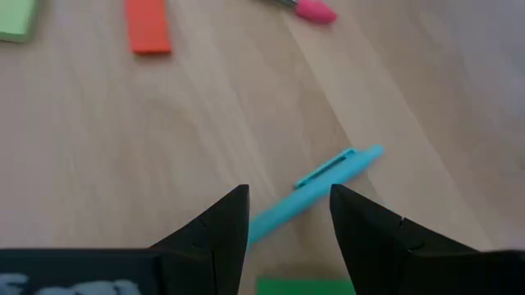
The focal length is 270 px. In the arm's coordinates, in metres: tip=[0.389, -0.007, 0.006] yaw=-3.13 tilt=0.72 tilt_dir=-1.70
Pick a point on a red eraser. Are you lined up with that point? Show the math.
Red eraser: pixel (148, 27)
Where the gripper would land if lowered straight down: (280, 200)
Offset right in the picture ~ -0.072 m
Offset up in the picture ~ 0.089 m
Picture right, in the arm's axes = (cos(yaw), sin(yaw)) = (cos(-3.13), sin(-3.13)) = (-1.000, -0.012)
Picture up, in the arm's axes = (-sin(yaw), cos(yaw)) = (0.012, -1.000)
Move = offset right * picture right + offset up * picture up = -0.072 * (-1.000, -0.012) + 0.089 * (0.012, -1.000) = (0.073, -0.088) m
Target = tip + move = (0.389, -0.007) + (0.073, -0.088) = (0.462, -0.095) m
Distance to move = sqrt(0.073**2 + (-0.088)**2) = 0.114 m
Lined up (within 0.02 m)? 0.114 >= 0.02, so no
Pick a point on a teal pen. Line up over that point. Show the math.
Teal pen: pixel (316, 192)
Where the gripper would land if lowered straight down: (280, 200)
Offset right in the picture ~ 0.017 m
Offset up in the picture ~ 0.004 m
Picture right, in the arm's axes = (cos(yaw), sin(yaw)) = (cos(-3.13), sin(-3.13)) = (-1.000, -0.012)
Picture up, in the arm's axes = (-sin(yaw), cos(yaw)) = (0.012, -1.000)
Move = offset right * picture right + offset up * picture up = 0.017 * (-1.000, -0.012) + 0.004 * (0.012, -1.000) = (-0.017, -0.004) m
Target = tip + move = (0.389, -0.007) + (-0.017, -0.004) = (0.372, -0.011) m
Distance to move = sqrt((-0.017)**2 + (-0.004)**2) = 0.017 m
Lined up to begin with (within 0.02 m)? 0.017 < 0.02, so yes
